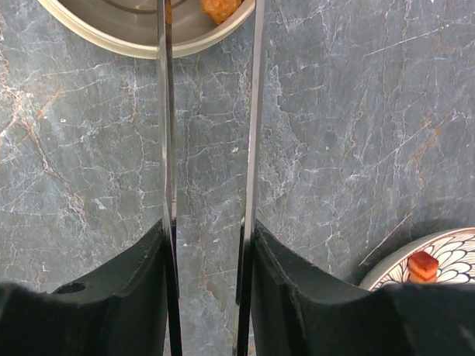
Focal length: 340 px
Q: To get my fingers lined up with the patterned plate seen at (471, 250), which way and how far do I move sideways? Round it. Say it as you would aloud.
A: Twenty-six centimetres to the right
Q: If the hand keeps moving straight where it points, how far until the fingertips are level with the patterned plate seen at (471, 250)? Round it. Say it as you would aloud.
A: Eight centimetres
